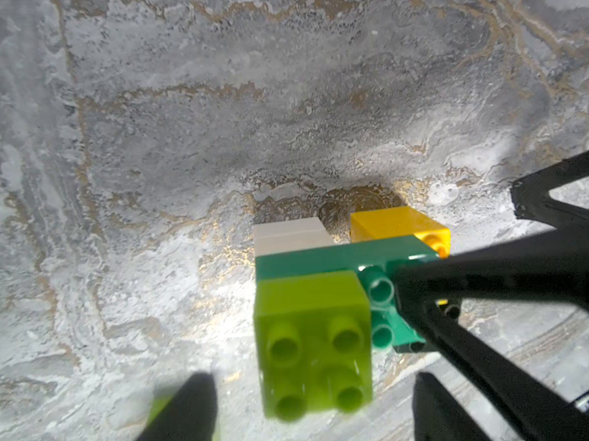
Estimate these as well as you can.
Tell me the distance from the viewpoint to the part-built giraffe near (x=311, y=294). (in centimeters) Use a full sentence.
Relative to the camera, the part-built giraffe near (x=311, y=294) sits at a depth of 9.3 centimeters.

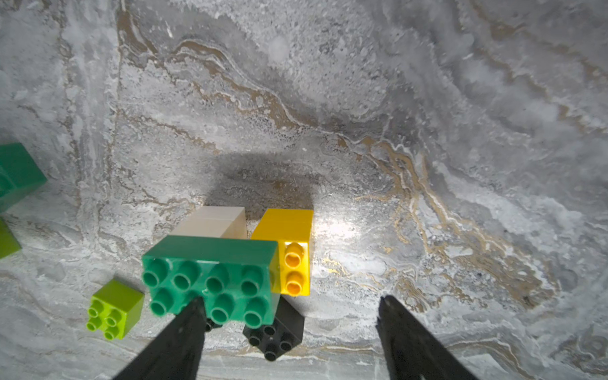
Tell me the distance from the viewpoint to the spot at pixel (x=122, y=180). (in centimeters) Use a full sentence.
Relative to the camera, the spot at pixel (x=122, y=180) sits at a depth of 16.0 centimeters.

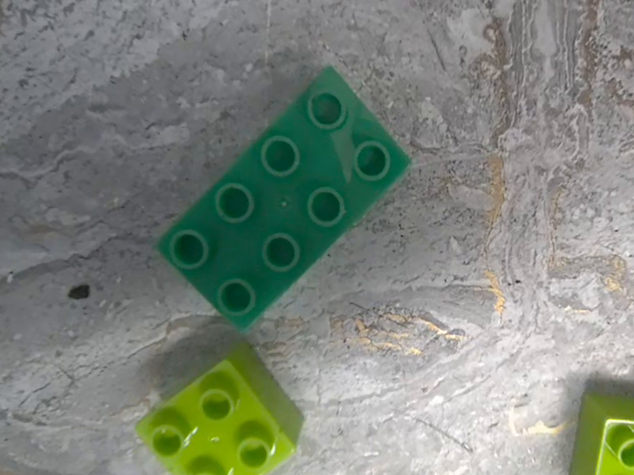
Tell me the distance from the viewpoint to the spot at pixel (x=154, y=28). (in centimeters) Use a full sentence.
Relative to the camera, the spot at pixel (x=154, y=28) sits at a depth of 17.3 centimeters.

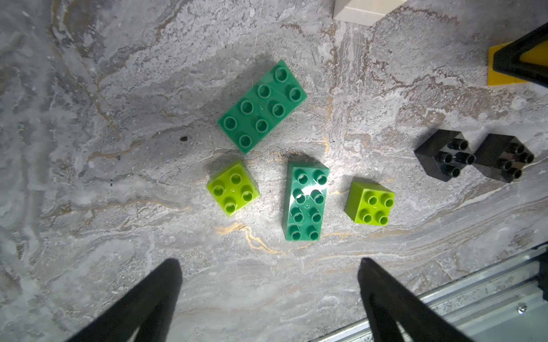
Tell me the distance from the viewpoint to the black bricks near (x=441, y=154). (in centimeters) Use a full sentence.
Relative to the camera, the black bricks near (x=441, y=154) sits at a depth of 16.4 centimeters.

